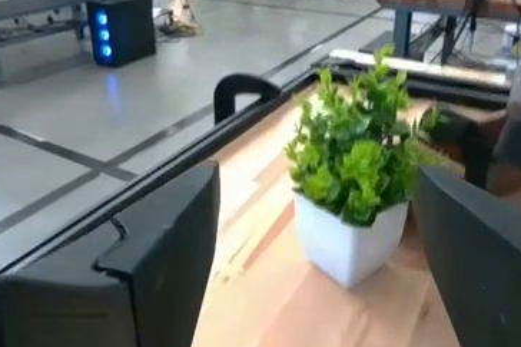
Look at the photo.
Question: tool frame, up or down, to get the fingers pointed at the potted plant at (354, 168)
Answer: down

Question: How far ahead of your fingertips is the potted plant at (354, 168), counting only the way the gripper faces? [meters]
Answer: 0.179 meters

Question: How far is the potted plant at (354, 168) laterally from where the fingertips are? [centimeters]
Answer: right: 3.5 centimeters

